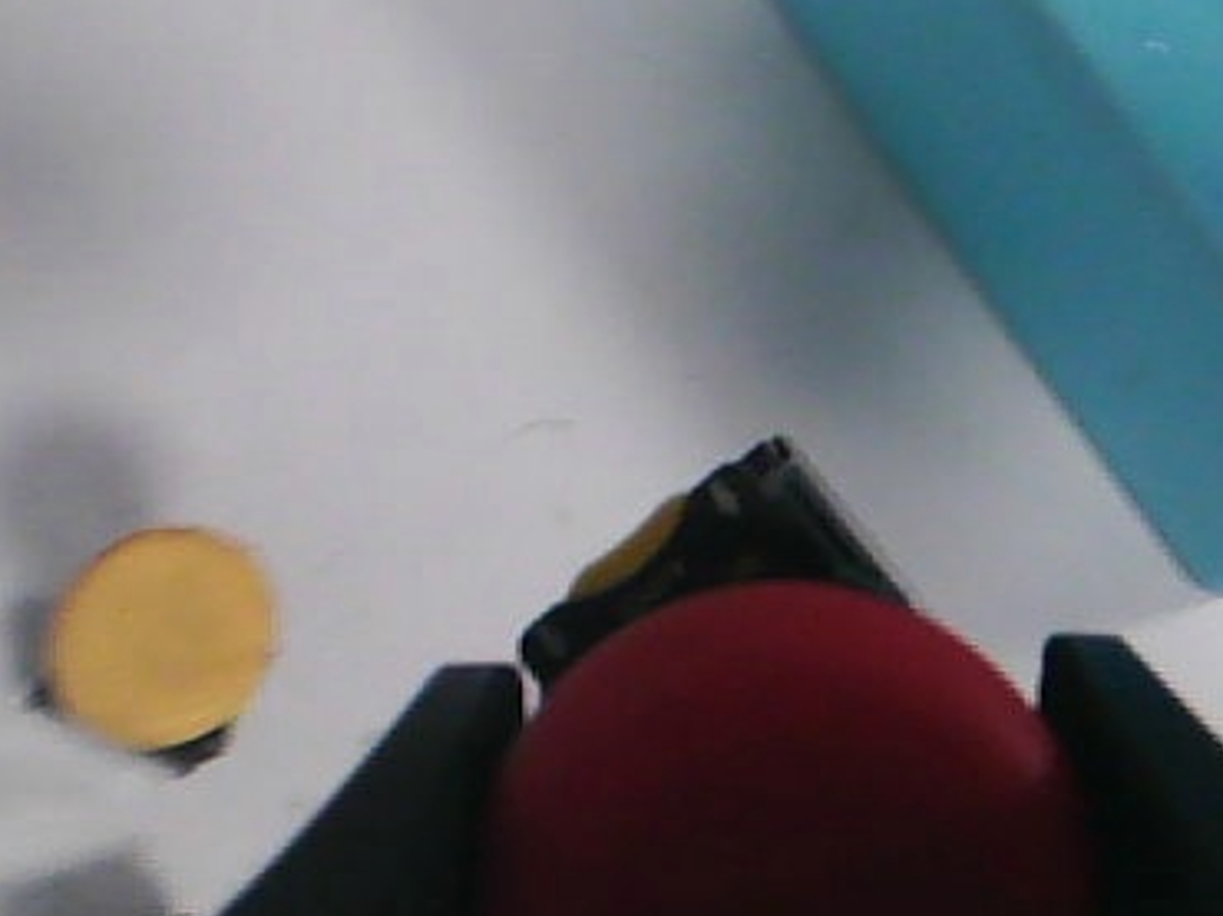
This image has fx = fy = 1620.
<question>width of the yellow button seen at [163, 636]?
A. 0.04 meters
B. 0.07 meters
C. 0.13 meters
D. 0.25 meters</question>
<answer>A.</answer>
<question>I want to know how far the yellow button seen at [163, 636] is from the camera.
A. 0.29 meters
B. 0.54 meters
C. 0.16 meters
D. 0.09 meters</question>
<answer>A.</answer>
